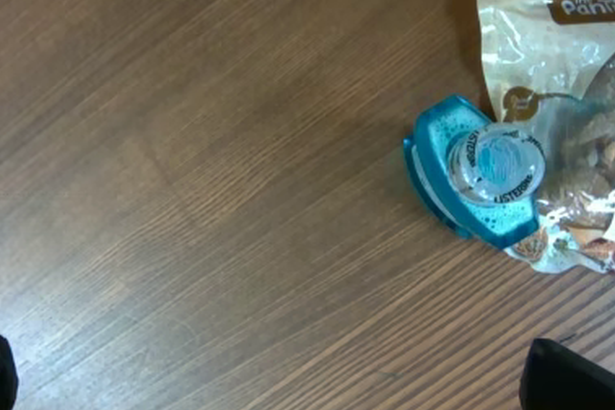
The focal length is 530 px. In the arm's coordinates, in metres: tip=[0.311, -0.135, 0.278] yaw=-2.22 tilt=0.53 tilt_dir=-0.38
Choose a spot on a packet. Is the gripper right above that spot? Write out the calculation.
Packet: pixel (607, 74)
Where the gripper would land: (332, 252)
Offset right in the image ≈ 0.174 m
Offset up in the image ≈ 0.116 m
Image right, in the arm's axes = (cos(yaw), sin(yaw)) = (cos(-2.22), sin(-2.22)) = (-0.605, -0.797)
Image up, in the arm's axes = (-sin(yaw), cos(yaw)) = (0.797, -0.605)
Move = offset right · image right + offset up · image up = 0.174 · (-0.605, -0.797) + 0.116 · (0.797, -0.605) = (-0.013, -0.209) m
Target = tip + move = (0.311, -0.135) + (-0.013, -0.209) = (0.298, -0.344) m
Length of the move = √((-0.013)² + (-0.209)²) = 0.209 m
Lined up (within 0.02 m)? 0.209 ≥ 0.02, so no
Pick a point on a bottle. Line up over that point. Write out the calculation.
Bottle: pixel (474, 157)
Where the gripper would land: (332, 252)
Offset right in the image ≈ 0.062 m
Offset up in the image ≈ 0.049 m
Image right, in the arm's axes = (cos(yaw), sin(yaw)) = (cos(-2.22), sin(-2.22)) = (-0.605, -0.797)
Image up, in the arm's axes = (-sin(yaw), cos(yaw)) = (0.797, -0.605)
Move = offset right · image right + offset up · image up = 0.062 · (-0.605, -0.797) + 0.049 · (0.797, -0.605) = (0.002, -0.079) m
Target = tip + move = (0.311, -0.135) + (0.002, -0.079) = (0.313, -0.214) m
Length of the move = √(0.002² + (-0.079)²) = 0.079 m
Lined up before the move (within 0.02 m)? 0.079 ≥ 0.02, so no
